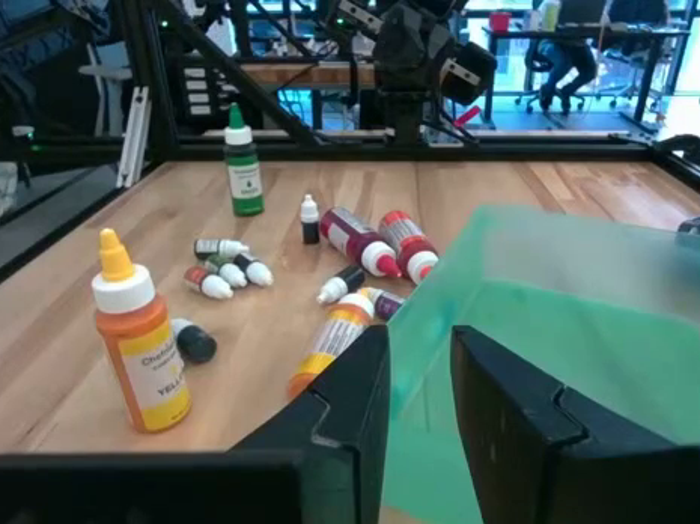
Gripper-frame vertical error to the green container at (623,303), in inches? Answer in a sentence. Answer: Move the gripper 4.1 inches down.
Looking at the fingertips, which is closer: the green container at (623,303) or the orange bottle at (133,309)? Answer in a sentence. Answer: Pretty sure it's the orange bottle.
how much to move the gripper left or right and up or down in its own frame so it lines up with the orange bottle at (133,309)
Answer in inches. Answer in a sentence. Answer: You'd move 5.3 inches left and 1.9 inches down.
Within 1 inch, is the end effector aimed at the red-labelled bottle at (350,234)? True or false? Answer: False.
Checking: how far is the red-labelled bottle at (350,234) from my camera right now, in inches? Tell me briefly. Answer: Looks like 17.3 inches.
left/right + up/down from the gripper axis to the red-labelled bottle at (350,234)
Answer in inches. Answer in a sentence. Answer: You'd move 1.6 inches left and 2.7 inches down.
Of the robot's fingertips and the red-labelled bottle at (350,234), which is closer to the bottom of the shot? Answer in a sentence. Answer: The robot's fingertips are nearer the bottom of the shot than the red-labelled bottle at (350,234).
